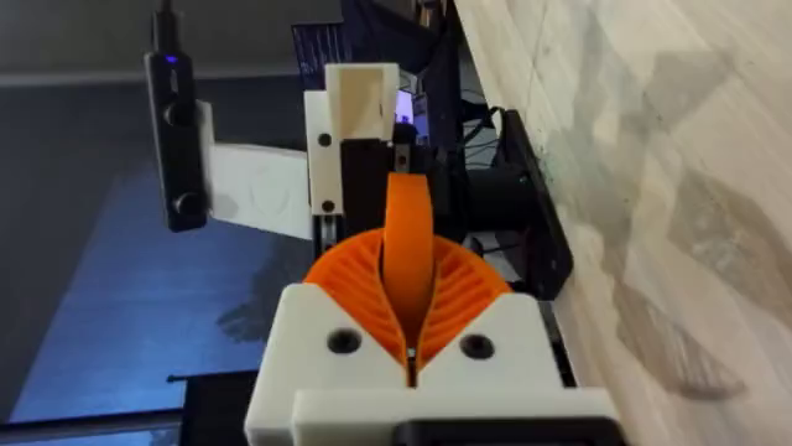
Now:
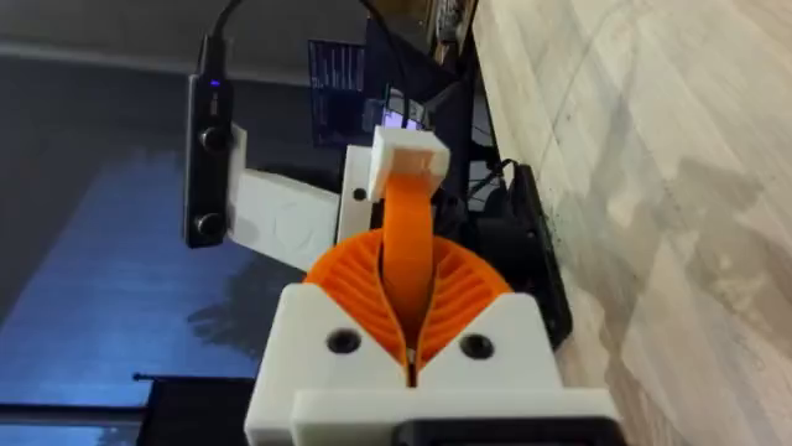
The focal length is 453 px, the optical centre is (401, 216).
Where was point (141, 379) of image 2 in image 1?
[176, 381]
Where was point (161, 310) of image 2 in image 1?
[186, 313]
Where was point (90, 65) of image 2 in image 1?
[83, 82]
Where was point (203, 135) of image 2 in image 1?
[166, 113]
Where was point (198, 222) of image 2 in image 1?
[176, 203]
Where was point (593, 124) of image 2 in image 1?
[570, 50]
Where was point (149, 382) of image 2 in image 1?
[183, 383]
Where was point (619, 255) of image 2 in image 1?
[608, 179]
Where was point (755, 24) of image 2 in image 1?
out of view
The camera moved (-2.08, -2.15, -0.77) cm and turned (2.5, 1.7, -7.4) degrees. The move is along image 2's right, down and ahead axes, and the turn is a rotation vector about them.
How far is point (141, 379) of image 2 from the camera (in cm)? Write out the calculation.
Same point in image 1: (176, 381)
Lens distortion: small
With the camera's turn undone = (176, 381) rotated by (-2.5, -1.7, 7.4) degrees = (134, 374)
Shift in x = 134 - 141 = -7 px, too small to triangulate
Estimated depth ~ 195.1 cm
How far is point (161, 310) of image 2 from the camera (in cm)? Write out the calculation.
Same point in image 1: (186, 313)
Lens distortion: small
With the camera's turn undone = (186, 313) rotated by (-2.5, -1.7, 7.4) degrees = (155, 305)
Shift in x = 155 - 161 = -6 px, too small to triangulate
Estimated depth ~ 213.8 cm
